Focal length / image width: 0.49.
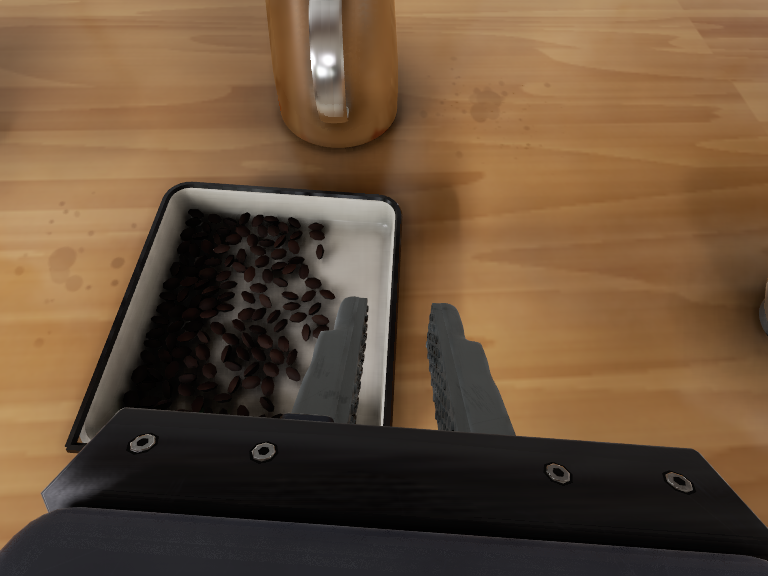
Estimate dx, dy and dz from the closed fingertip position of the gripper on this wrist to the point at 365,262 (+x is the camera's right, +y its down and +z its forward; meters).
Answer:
(-0.017, -0.029, 0.067)

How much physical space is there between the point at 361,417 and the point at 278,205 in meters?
0.13

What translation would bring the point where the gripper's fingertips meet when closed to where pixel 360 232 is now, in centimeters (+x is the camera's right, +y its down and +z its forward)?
(-2.0, -4.8, 7.7)

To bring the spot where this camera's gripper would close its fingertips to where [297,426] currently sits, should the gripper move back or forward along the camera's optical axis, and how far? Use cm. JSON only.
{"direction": "back", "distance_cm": 9.0}

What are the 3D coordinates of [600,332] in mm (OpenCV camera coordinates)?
(120, 25, 219)

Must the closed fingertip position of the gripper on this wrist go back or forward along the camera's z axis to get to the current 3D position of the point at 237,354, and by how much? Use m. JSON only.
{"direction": "forward", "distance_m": 0.036}

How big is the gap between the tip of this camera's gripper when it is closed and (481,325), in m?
0.07

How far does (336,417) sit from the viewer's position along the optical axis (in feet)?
0.31

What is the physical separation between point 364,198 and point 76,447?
0.572 ft

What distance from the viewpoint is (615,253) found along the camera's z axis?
24.2cm

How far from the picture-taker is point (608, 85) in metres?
0.31

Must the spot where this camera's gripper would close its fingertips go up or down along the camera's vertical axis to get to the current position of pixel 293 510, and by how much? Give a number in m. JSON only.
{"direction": "down", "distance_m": 0.019}

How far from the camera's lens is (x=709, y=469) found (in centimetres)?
7.0

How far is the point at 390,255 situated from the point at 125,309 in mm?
137

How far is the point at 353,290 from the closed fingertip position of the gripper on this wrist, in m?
0.06

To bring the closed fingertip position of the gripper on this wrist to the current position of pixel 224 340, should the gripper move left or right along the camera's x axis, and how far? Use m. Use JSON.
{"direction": "left", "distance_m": 0.088}

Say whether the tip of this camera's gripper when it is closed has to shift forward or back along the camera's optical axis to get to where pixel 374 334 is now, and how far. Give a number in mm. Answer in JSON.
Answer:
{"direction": "forward", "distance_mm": 48}

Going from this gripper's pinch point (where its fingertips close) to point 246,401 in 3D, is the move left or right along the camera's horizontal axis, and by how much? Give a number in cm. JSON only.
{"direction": "left", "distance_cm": 7.3}

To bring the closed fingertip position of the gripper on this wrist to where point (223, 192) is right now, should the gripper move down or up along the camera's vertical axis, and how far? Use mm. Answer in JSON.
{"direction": "up", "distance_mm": 68}

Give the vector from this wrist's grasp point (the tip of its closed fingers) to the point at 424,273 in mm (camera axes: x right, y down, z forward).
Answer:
(18, -22, 69)
